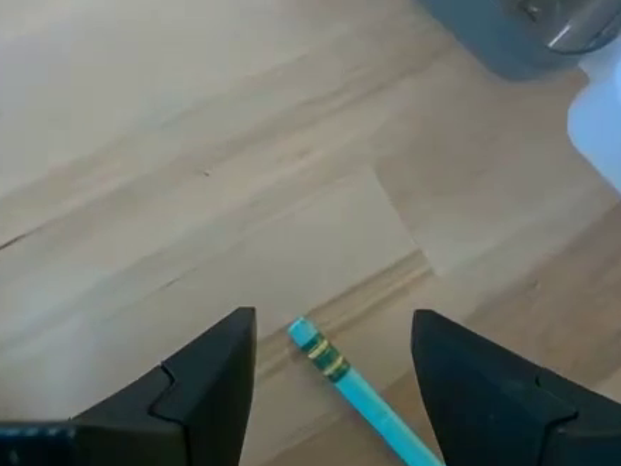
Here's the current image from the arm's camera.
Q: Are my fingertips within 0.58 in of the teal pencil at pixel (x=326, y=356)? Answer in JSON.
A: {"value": false}
